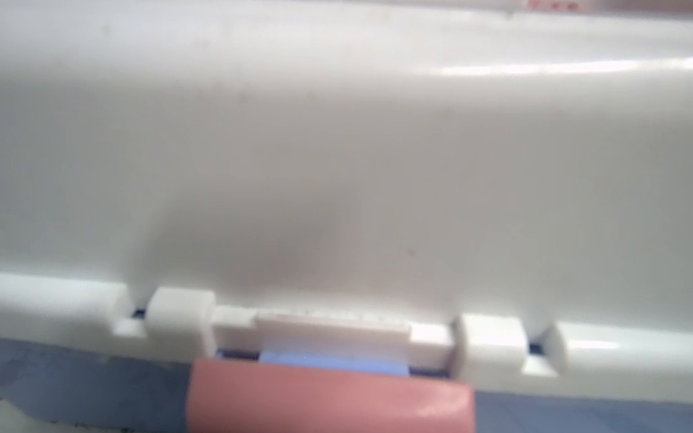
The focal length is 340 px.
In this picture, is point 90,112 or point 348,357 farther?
point 348,357

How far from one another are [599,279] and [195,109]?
0.239 feet

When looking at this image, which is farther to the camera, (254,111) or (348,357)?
(348,357)

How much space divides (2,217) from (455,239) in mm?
82

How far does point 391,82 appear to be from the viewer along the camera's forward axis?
47mm

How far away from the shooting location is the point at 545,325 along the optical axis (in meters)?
0.069

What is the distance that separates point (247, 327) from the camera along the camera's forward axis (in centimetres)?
6.8

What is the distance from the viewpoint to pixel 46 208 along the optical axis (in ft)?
0.191

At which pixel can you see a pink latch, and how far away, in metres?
(330,418), 0.054 metres

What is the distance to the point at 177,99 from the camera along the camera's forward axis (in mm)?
48

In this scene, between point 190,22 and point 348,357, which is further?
point 348,357

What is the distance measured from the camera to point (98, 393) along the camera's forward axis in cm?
10.0

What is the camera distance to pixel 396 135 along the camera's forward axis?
1.97 inches

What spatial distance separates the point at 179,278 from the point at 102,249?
15 millimetres

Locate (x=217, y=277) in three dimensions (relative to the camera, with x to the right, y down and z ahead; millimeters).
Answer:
(-26, 11, 66)

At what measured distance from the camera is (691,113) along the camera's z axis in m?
0.049

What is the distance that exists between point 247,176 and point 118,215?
0.085 feet

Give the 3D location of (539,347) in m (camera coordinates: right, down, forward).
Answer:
(0.040, 0.026, 0.072)
